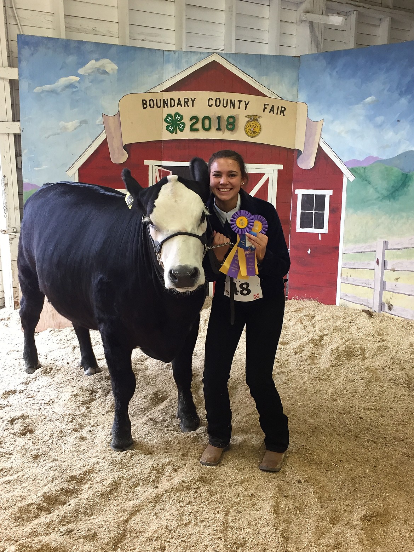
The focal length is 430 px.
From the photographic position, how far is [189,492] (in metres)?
2.03

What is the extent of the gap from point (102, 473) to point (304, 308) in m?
3.21

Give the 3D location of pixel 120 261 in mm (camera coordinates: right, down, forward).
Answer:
(-473, -80, 2334)

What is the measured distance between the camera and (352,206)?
4.74m

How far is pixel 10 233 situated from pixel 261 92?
3113 millimetres

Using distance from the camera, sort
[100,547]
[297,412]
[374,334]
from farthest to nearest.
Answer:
[374,334]
[297,412]
[100,547]

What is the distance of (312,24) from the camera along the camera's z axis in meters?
5.54

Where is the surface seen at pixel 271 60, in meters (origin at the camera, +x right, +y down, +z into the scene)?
(0.71, -2.36, 4.69)

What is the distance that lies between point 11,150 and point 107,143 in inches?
39.5

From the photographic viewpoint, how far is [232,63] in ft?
15.4

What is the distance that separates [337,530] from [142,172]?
3.94 metres

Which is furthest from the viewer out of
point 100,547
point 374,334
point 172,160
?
point 172,160

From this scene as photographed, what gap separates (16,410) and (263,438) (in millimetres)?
1634

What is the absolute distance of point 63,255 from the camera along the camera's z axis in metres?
2.72

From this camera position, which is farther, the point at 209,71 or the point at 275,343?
the point at 209,71

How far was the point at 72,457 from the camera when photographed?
235cm

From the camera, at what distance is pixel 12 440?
2508 millimetres

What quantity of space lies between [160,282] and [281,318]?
0.64 meters

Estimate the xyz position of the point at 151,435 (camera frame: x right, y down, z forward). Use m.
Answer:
(-0.33, 0.96, 2.57)

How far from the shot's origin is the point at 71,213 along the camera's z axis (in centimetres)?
283

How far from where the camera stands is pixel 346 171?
4.72m

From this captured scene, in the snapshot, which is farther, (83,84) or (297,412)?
(83,84)
